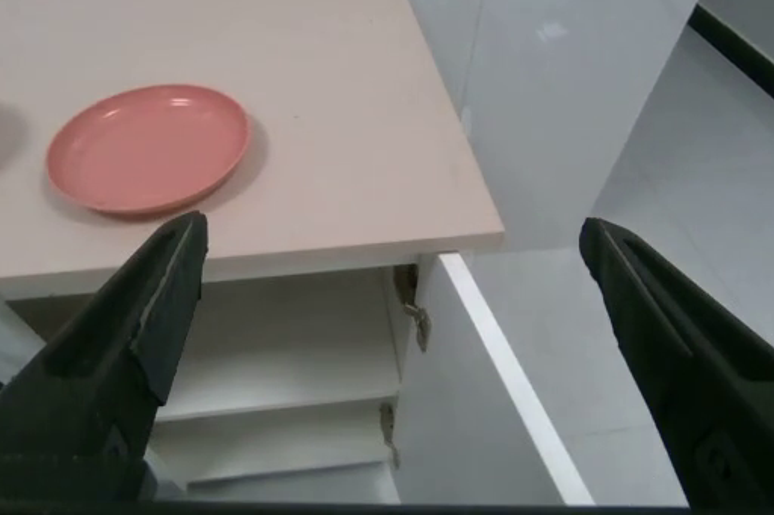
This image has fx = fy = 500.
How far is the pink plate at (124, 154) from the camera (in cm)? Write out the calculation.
Actual size: about 16.9 cm
Edges: (47, 170), (249, 130)
Size in the image = sqrt((249 - 47)^2 + (170 - 130)^2) = 206 px
Depth = focal length * actual size / size in the image = 500 * 16.9 / 206 = 41.0 cm
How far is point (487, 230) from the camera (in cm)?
41.1
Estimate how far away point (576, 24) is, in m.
0.944
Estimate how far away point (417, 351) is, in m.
0.555
